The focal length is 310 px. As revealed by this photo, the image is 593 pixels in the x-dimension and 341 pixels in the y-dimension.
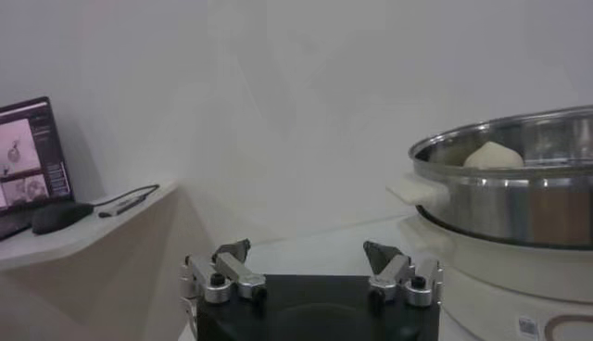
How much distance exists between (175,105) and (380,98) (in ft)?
1.548

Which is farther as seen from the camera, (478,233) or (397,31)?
(397,31)

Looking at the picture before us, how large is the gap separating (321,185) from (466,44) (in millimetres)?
435

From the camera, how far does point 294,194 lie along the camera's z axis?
741 mm

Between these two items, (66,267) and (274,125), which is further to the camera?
(66,267)

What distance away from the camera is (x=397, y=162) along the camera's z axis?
27.78 inches

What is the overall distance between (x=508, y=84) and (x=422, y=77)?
182 mm

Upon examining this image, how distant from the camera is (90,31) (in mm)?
690

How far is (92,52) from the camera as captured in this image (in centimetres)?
70.0

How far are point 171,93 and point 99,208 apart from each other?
29.4 cm

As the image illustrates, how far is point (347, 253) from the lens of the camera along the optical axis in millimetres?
627

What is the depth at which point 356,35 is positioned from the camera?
0.652 meters

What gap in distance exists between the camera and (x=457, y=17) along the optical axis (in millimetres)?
628

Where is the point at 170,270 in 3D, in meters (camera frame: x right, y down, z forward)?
(-0.344, 0.264, 0.814)

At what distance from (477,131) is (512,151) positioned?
0.192 ft

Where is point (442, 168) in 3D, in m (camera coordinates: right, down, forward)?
(0.153, -0.004, 0.322)

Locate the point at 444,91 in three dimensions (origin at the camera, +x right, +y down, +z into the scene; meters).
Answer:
(0.320, -0.176, 0.662)

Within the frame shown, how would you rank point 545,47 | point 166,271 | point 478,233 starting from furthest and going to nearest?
point 166,271 → point 545,47 → point 478,233

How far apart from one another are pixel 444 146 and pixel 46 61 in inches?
34.74

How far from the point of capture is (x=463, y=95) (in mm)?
661

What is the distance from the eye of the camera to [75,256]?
0.819 metres

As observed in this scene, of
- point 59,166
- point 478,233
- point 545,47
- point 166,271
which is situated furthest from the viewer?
point 166,271

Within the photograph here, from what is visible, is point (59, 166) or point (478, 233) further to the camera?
point (59, 166)
